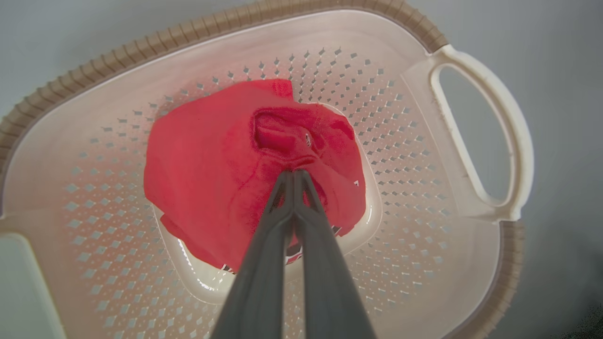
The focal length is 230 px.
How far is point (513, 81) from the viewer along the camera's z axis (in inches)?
12.24

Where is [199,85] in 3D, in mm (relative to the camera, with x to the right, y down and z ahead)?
(-78, -61, 182)

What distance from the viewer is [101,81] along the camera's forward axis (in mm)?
138

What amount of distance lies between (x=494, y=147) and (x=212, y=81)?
357 mm

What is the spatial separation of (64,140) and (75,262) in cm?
8.0

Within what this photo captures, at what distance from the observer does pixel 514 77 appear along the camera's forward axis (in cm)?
31.1

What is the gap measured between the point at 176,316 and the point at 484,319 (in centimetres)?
23.6

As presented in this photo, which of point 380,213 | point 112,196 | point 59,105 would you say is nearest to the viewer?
point 59,105

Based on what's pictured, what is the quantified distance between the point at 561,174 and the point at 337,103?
0.339 metres

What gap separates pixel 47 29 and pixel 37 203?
5.18 inches

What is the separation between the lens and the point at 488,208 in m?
0.166

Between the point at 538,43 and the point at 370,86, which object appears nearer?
the point at 370,86

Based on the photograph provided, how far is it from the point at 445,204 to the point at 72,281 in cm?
28.4

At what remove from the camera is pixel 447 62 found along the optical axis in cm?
16.1

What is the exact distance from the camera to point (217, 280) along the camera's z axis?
264mm

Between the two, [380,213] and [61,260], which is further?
[380,213]

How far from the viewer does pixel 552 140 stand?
313mm

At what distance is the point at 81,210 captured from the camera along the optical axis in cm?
16.3

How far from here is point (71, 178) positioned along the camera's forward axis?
0.515 feet

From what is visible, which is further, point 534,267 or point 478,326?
point 534,267

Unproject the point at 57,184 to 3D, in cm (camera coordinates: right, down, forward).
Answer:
(-15.9, 1.3, 14.8)

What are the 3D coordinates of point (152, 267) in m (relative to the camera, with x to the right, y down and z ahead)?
(-0.133, 0.094, 0.210)

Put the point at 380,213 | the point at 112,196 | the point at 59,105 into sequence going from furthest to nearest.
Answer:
the point at 380,213
the point at 112,196
the point at 59,105
